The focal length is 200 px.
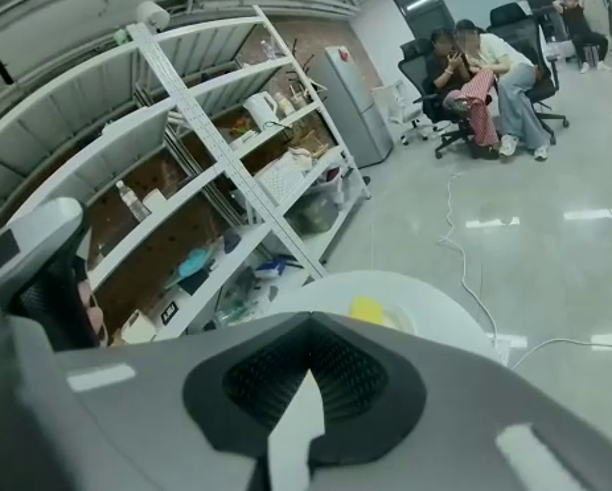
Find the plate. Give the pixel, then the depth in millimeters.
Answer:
(397, 315), 272 millimeters

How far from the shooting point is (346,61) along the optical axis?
1645 millimetres

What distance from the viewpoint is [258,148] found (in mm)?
1594

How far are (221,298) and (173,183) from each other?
0.892 m

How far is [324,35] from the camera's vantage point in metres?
2.194

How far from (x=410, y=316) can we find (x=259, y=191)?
97.2 cm

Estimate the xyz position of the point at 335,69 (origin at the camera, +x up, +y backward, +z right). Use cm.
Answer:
(179.9, -157.1, 29.5)

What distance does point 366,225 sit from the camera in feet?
4.990

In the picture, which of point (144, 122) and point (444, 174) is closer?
point (144, 122)

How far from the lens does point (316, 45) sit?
82.59 inches

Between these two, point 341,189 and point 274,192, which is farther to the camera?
point 341,189

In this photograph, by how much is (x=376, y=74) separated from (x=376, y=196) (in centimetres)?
356.3

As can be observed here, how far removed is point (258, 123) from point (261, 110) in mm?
94

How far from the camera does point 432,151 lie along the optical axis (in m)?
1.696

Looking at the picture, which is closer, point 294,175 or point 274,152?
point 294,175

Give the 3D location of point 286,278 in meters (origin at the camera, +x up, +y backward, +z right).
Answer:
(-0.217, -1.304, -0.129)

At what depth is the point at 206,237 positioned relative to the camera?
4.747 feet

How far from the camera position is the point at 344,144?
4.931 feet
